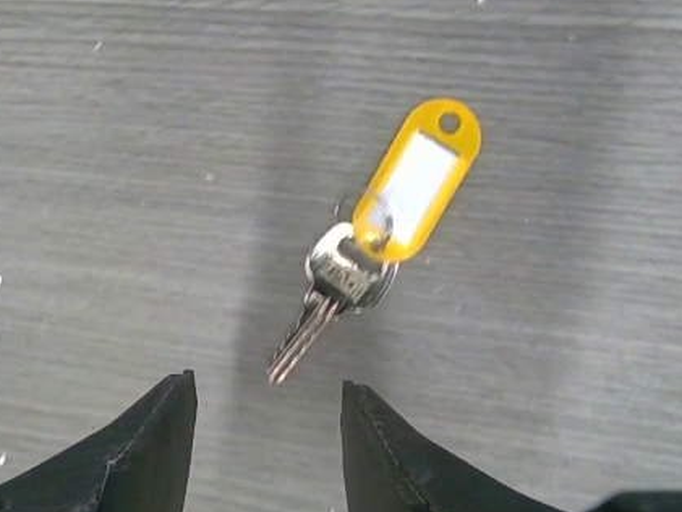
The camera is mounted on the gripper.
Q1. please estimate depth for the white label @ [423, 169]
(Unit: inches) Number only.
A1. 7.0

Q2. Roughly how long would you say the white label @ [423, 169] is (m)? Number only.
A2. 0.025

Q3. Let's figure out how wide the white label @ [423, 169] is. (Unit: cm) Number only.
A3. 1.4

